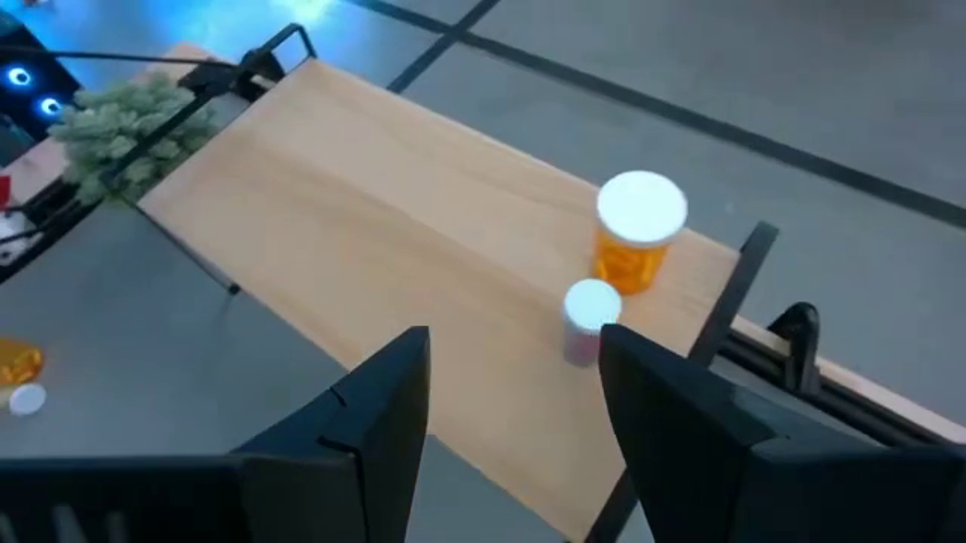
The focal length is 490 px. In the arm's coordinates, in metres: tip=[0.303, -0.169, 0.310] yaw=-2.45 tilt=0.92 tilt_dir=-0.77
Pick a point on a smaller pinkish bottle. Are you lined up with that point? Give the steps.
Smaller pinkish bottle: pixel (587, 320)
Going straight down, the gripper lands at: (548, 477)
Error right in the image ≈ 0.024 m
Error up in the image ≈ 0.058 m
Image right, in the arm's axes = (cos(yaw), sin(yaw)) = (cos(-2.45), sin(-2.45)) = (-0.770, -0.638)
Image up, in the arm's axes = (-sin(yaw), cos(yaw)) = (0.638, -0.770)
Move = error right × image right + error up × image up = 0.024 × (-0.770, -0.638) + 0.058 × (0.638, -0.770) = (0.019, -0.060) m
Target = tip + move = (0.303, -0.169) + (0.019, -0.060) = (0.322, -0.229) m
Length of the move = √(0.019² + (-0.060)²) = 0.063 m
Lined up (within 0.02 m)? 0.063 ≥ 0.02, so no
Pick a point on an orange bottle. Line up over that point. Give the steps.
Orange bottle: pixel (637, 239)
Going straight down, the gripper lands at: (548, 477)
Error right in the image ≈ 0.053 m
Error up in the image ≈ 0.098 m
Image right, in the arm's axes = (cos(yaw), sin(yaw)) = (cos(-2.45), sin(-2.45)) = (-0.770, -0.638)
Image up, in the arm's axes = (-sin(yaw), cos(yaw)) = (0.638, -0.770)
Move = error right × image right + error up × image up = 0.053 × (-0.770, -0.638) + 0.098 × (0.638, -0.770) = (0.022, -0.109) m
Target = tip + move = (0.303, -0.169) + (0.022, -0.109) = (0.325, -0.278) m
Length of the move = √(0.022² + (-0.109)²) = 0.111 m
Lined up to begin with (within 0.02 m)? 0.111 ≥ 0.02, so no
